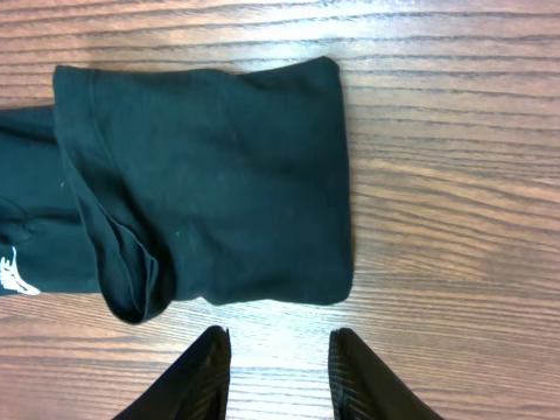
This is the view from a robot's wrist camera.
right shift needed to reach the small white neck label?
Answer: No
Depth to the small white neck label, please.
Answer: 28.7 cm
